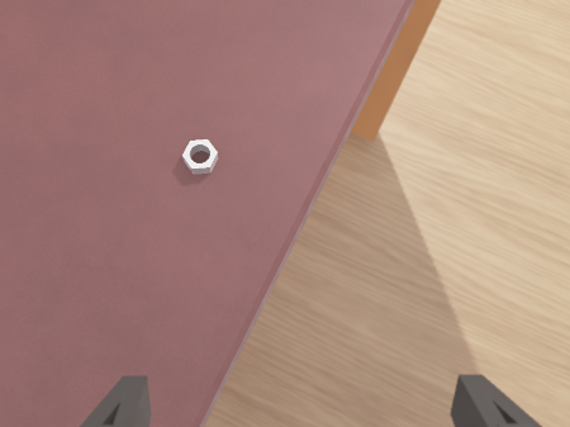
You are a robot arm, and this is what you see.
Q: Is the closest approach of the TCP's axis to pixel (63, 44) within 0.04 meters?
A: No
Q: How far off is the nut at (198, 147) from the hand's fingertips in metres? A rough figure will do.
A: About 0.10 meters.
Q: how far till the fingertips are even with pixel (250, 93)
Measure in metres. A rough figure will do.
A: 0.11 meters.
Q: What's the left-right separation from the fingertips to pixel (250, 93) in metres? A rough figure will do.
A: Probably 0.01 meters to the left.
